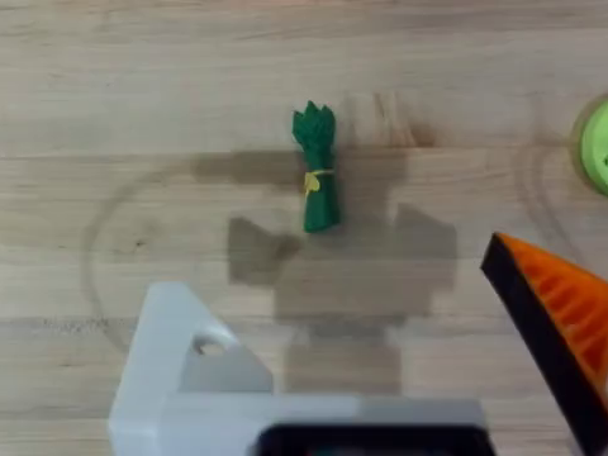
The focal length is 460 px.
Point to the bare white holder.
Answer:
(183, 367)

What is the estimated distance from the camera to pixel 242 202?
1.269 ft

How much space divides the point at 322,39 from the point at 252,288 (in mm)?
214

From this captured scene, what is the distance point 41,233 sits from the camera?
38.1 cm

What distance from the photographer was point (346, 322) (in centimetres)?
39.6

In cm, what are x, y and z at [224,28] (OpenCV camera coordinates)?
(-6.6, -16.5, 38.0)

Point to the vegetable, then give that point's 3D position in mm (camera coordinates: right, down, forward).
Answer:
[317, 184], at (10, -34, 365)

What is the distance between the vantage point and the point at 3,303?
1.260ft

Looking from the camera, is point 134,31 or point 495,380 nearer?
point 134,31

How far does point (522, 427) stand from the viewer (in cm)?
40.9

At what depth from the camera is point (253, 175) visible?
386mm

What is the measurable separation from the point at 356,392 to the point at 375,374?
2.3 centimetres

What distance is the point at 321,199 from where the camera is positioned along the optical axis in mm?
367

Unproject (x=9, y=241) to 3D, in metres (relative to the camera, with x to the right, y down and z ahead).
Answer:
(-0.255, 0.011, 0.381)

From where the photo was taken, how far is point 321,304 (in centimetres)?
39.4

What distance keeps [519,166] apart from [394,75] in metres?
0.127

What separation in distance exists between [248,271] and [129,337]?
119 millimetres
